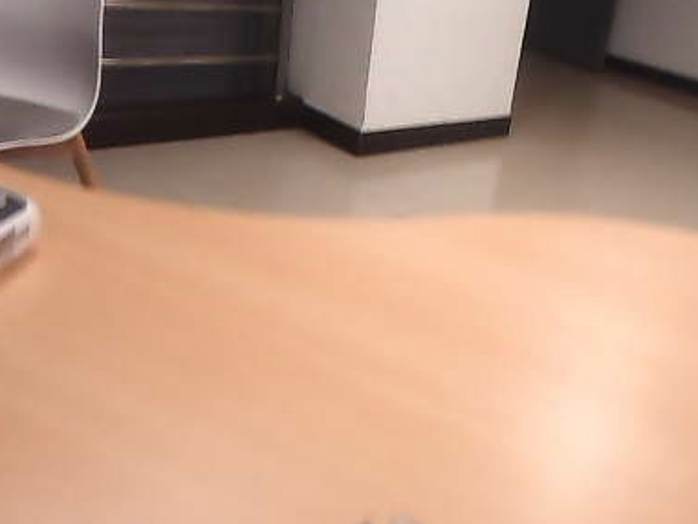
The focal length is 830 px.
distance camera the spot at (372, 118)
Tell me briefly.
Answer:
Maybe 3.29 metres.
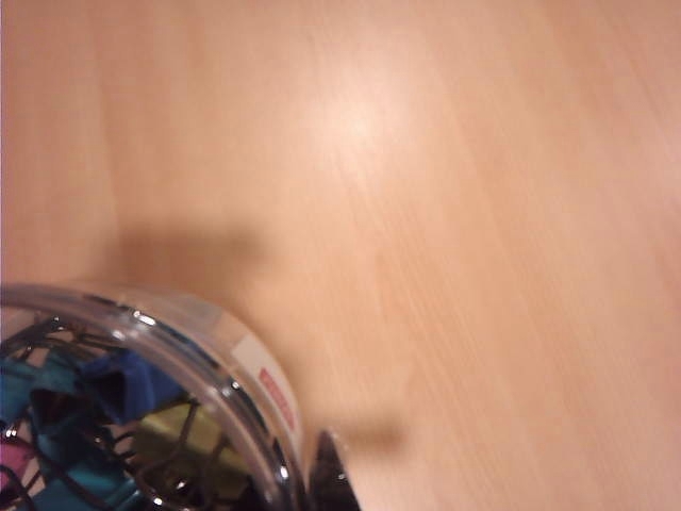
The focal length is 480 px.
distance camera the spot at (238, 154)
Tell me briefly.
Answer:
Maybe 0.29 metres.
